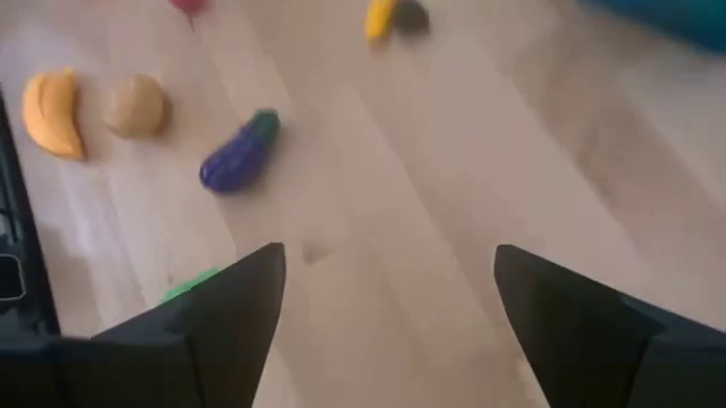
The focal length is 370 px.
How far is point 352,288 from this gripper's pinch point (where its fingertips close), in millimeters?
154

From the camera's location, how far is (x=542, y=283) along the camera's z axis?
8.5cm

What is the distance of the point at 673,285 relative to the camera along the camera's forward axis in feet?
0.665

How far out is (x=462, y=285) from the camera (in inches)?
9.29

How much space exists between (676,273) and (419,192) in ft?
0.504

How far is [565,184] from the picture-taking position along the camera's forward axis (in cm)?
23.1

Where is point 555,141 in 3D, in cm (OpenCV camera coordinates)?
(12.6, -4.0, 23.9)

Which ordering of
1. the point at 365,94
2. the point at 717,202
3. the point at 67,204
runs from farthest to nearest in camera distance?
the point at 67,204
the point at 365,94
the point at 717,202

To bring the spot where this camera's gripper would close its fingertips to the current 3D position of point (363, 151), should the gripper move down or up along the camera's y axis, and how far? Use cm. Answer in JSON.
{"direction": "up", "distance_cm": 5.7}

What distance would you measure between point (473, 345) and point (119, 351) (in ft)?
0.720

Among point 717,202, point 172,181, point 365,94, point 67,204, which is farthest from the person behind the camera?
point 67,204

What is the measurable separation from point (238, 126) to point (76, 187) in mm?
182

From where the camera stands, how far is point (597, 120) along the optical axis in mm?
234

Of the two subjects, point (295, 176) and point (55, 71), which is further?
point (55, 71)

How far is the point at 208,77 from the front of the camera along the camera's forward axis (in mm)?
324

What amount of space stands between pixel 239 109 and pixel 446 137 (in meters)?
0.173

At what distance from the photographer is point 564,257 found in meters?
0.222

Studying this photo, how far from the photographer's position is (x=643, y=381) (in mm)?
59

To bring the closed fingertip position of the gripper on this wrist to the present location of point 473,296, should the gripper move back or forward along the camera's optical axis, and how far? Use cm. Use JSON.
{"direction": "forward", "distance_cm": 12.3}

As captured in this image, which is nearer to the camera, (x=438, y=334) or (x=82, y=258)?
(x=438, y=334)

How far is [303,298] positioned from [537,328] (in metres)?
0.200

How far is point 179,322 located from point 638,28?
30.3cm

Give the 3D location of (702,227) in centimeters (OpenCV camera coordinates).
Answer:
(19.2, 1.4, 20.5)

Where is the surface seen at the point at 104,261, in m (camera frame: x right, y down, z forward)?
(-0.231, 0.053, 0.329)

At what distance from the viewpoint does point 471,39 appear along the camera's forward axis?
0.273m

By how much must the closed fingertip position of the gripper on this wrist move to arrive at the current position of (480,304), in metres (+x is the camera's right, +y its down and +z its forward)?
(0.064, 0.045, 0.121)

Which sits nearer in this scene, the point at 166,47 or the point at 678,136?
the point at 678,136
